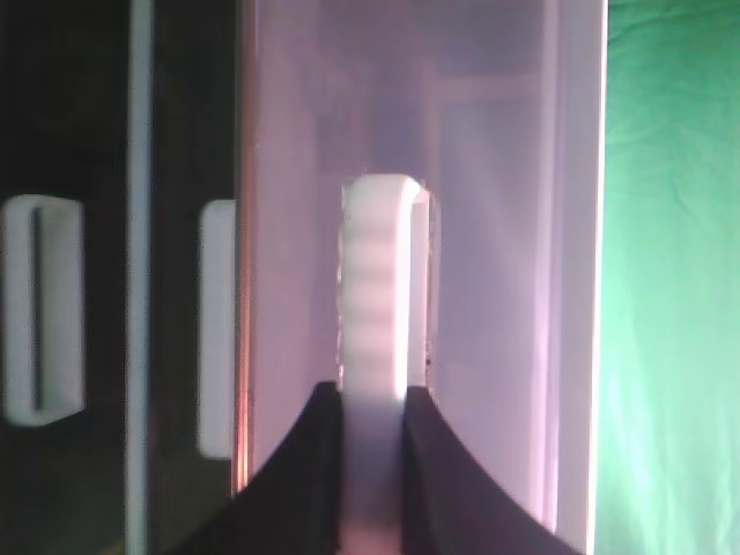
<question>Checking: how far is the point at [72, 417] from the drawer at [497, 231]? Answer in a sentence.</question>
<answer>The distance from the point at [72, 417] to the drawer at [497, 231] is 20.3 cm.</answer>
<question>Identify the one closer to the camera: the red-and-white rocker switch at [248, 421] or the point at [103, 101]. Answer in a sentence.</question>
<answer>This photo doesn't show any red-and-white rocker switch.</answer>
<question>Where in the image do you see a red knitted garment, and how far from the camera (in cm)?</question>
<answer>I can't find the red knitted garment in this picture.</answer>
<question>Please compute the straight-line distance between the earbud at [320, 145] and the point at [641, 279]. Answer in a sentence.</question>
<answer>No earbud in view, so I can't say.</answer>
